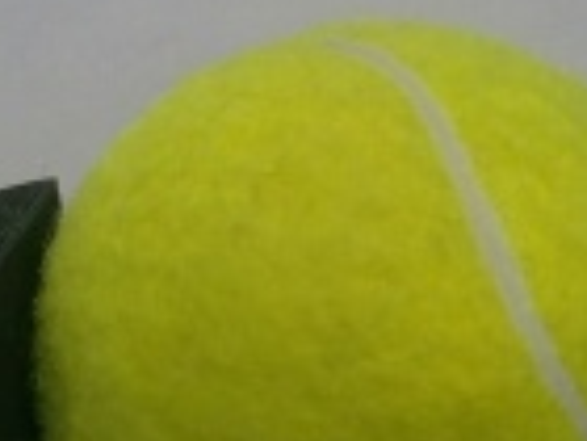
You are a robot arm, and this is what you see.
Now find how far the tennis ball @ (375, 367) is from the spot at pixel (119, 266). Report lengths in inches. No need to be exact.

1

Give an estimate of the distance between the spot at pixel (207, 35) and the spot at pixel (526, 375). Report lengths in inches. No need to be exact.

4

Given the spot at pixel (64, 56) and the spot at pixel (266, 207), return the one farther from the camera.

spot at pixel (64, 56)

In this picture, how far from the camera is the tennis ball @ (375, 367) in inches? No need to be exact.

3

